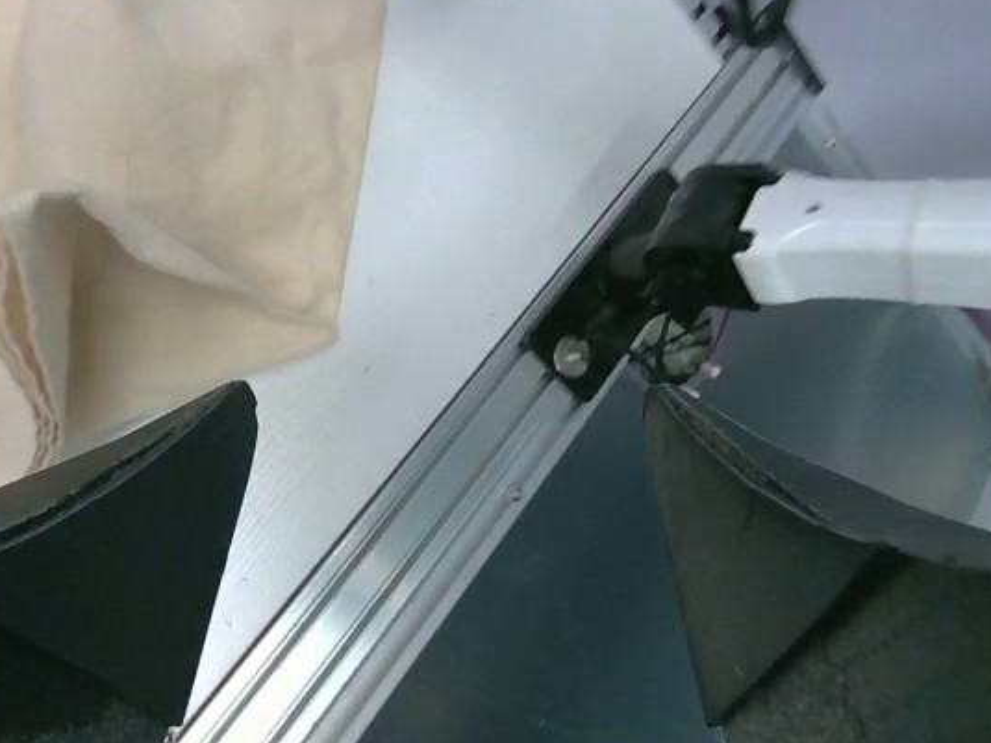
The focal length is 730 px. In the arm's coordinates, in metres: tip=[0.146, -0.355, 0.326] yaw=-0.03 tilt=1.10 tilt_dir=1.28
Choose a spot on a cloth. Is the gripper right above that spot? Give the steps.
Cloth: at (136, 45)
Going straight down, the gripper lands at: (231, 412)
Error right in the picture ≈ -0.069 m
Error up in the picture ≈ 0.210 m
Picture right, in the arm's axes = (cos(yaw), sin(yaw)) = (cos(-0.03), sin(-0.03)) = (1.000, -0.030)
Picture up, in the arm's axes = (-sin(yaw), cos(yaw)) = (0.030, 1.000)
Move = error right × picture right + error up × picture up = -0.069 × (1.000, -0.030) + 0.210 × (0.030, 1.000) = (-0.063, 0.212) m
New position = tip + move = (0.146, -0.355) + (-0.063, 0.212) = (0.083, -0.143) m
Distance to move = √((-0.063)² + 0.212²) = 0.221 m
Lined up (within 0.02 m)? 0.221 ≥ 0.02, so no
